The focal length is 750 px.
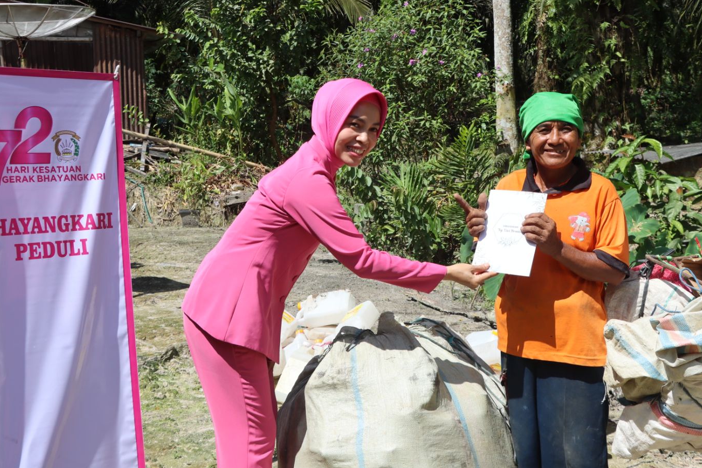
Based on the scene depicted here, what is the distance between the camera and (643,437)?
2.15 m

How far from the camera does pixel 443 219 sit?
297 inches

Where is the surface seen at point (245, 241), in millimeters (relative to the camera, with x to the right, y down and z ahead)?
(-332, 24, 2351)

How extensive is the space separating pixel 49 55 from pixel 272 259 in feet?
46.7

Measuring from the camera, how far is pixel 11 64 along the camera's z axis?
47.3ft

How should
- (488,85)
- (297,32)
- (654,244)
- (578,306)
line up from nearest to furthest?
1. (578,306)
2. (654,244)
3. (488,85)
4. (297,32)

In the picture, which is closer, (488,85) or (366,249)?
(366,249)

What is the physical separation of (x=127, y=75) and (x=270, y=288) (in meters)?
13.5

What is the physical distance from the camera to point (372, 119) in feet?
7.78

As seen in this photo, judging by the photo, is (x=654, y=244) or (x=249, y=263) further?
(x=654, y=244)

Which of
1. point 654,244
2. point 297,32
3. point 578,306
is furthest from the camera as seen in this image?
point 297,32

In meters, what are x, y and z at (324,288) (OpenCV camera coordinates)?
(-0.24, 0.50, 6.81)

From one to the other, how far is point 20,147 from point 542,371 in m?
1.97

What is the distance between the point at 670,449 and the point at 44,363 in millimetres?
2160

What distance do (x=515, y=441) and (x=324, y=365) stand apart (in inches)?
26.3

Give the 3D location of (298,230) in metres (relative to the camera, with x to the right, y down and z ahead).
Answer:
(-0.17, -0.01, 2.37)

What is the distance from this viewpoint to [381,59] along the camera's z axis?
1070cm

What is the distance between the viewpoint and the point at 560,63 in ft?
39.4

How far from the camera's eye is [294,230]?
7.75ft

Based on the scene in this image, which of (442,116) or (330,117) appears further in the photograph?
(442,116)

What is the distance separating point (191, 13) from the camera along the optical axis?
1269 centimetres

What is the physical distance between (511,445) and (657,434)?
490 mm

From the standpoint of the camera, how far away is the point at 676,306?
2.19m
